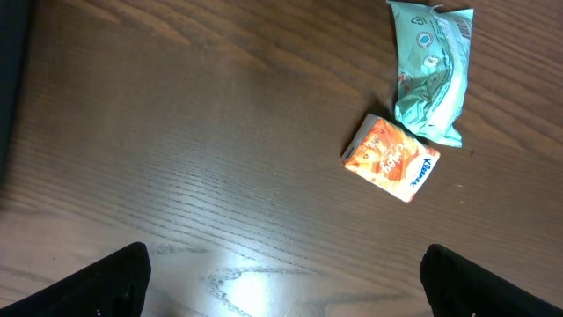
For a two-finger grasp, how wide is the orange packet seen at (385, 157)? about 5.0 centimetres
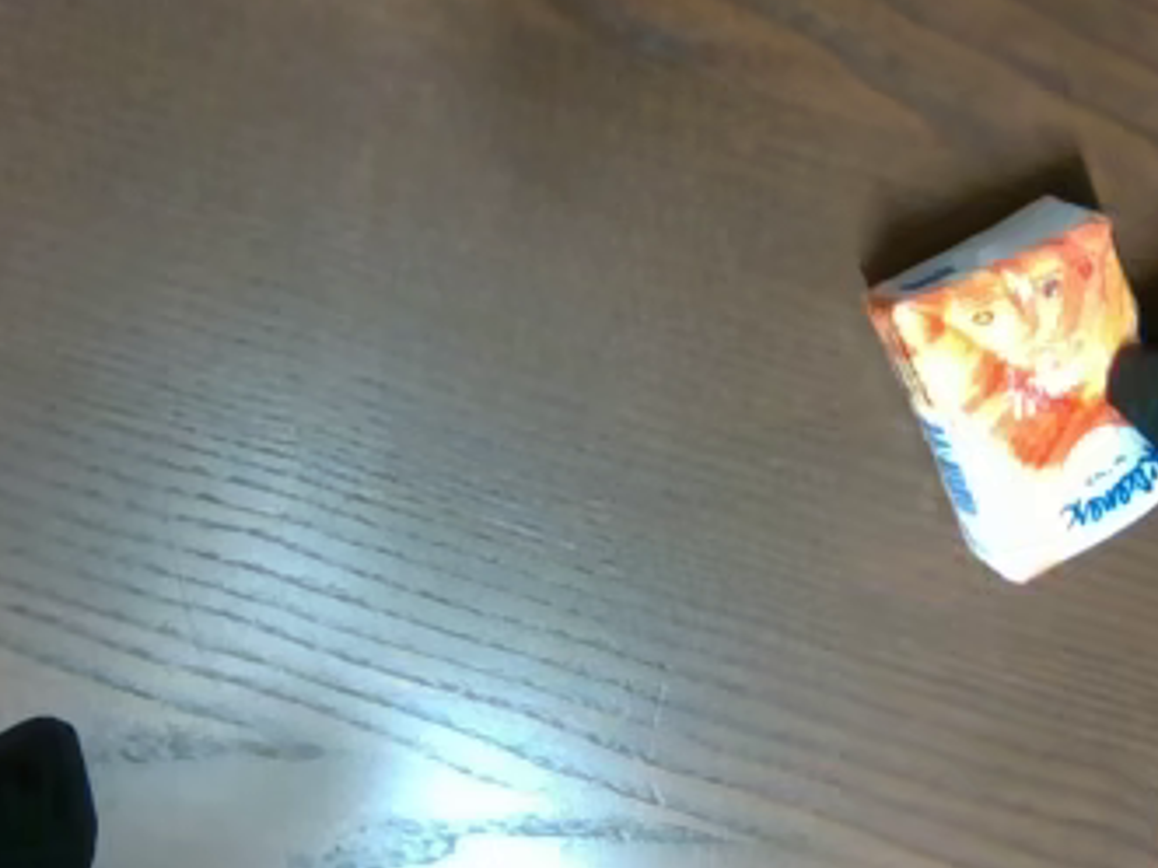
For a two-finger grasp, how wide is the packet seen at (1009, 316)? about 4.4 centimetres
